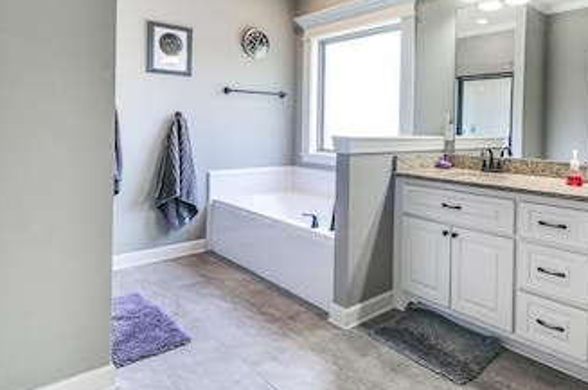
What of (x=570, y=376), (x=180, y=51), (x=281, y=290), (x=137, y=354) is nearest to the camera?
(x=570, y=376)

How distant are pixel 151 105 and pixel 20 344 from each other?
7.27 ft

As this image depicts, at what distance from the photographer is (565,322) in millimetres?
1884

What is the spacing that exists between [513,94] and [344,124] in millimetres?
1947

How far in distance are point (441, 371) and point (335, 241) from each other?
0.90 metres

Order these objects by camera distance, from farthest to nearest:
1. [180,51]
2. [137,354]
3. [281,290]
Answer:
[180,51], [281,290], [137,354]

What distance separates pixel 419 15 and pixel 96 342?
114 inches

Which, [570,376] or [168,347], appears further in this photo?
[168,347]

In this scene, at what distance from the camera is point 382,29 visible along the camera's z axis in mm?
3595

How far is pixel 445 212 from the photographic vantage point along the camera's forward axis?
7.80ft

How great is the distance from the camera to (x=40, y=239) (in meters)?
1.96

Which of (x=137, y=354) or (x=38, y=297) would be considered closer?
(x=38, y=297)

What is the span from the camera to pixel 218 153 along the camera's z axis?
4.15 meters

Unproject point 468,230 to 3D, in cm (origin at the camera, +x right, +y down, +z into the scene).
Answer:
(96, 19, 225)

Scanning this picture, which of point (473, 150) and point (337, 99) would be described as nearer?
point (473, 150)

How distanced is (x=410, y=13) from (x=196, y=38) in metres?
1.89

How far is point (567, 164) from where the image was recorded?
229 cm

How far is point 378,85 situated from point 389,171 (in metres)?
1.44

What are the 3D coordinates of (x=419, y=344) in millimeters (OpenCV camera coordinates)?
(692, 773, 2335)

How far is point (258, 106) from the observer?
4.33 m

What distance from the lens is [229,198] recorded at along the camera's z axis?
13.8 ft

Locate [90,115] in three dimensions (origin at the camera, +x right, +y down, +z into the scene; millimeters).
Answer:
(-834, -358, 1984)

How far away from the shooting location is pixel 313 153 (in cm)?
442
